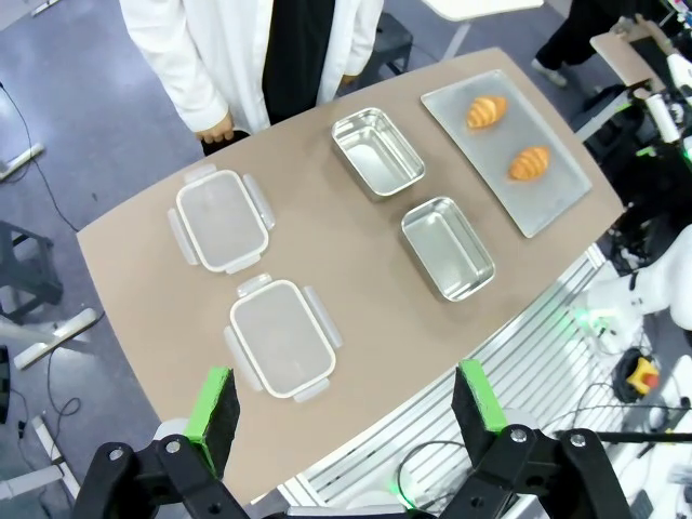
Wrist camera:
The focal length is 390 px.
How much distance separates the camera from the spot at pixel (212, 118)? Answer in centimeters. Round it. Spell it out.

sixty-eight centimetres

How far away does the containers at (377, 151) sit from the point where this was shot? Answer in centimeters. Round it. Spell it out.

eighty centimetres

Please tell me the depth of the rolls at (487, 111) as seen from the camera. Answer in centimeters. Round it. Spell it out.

eighty-three centimetres

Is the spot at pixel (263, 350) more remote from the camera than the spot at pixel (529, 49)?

no

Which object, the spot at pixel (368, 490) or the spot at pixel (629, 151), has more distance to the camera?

the spot at pixel (629, 151)

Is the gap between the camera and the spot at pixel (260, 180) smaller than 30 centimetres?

no

